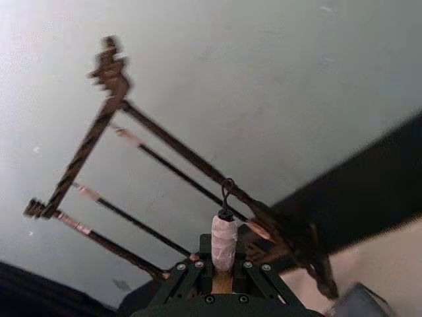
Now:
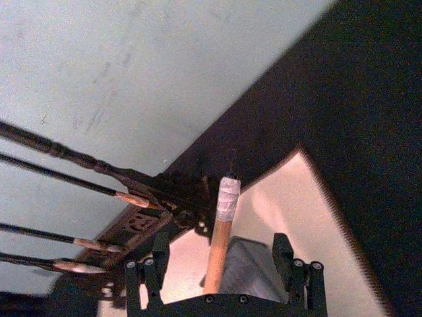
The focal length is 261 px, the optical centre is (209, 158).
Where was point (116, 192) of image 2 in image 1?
[246, 219]
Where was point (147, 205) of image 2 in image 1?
[268, 237]
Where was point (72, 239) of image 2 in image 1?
[190, 254]
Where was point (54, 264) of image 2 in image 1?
[163, 274]
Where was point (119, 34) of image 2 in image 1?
[260, 94]
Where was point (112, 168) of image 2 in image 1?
[249, 198]
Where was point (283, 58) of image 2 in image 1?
[404, 127]
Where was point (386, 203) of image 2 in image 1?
out of view
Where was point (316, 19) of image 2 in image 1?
out of view
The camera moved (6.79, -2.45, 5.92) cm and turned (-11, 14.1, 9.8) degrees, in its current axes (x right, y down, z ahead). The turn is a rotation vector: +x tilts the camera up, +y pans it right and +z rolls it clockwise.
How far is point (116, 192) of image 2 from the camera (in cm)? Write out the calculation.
Match in image 1: (246, 219)
Lens distortion: small
Corrected for the turn = (246, 219) rotated by (11, -14.1, -9.8) degrees = (187, 166)
Shift in x = 187 - 116 = 71 px
Pixels from centre = 187 - 209 = -22 px
Depth = (focal length * move right - pixels from centre * move ahead) / shift = (261 * 6.79 - (-22) * 5.92) / 71 = (1772.19 - (-130.24)) / 71 = 1902.43 / 71 = 26.8 cm
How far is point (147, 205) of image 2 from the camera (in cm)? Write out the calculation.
Match in image 1: (268, 237)
Lens distortion: small
Corrected for the turn = (268, 237) rotated by (11, -14.1, -9.8) degrees = (210, 178)
Shift in x = 210 - 147 = 63 px
Pixels from centre = 210 - 209 = 1 px
Depth = (focal length * move right - pixels from centre * move ahead) / shift = (261 * 6.79 - 1 * 5.92) / 63 = (1772.19 - 5.92) / 63 = 1766.27 / 63 = 28.0 cm
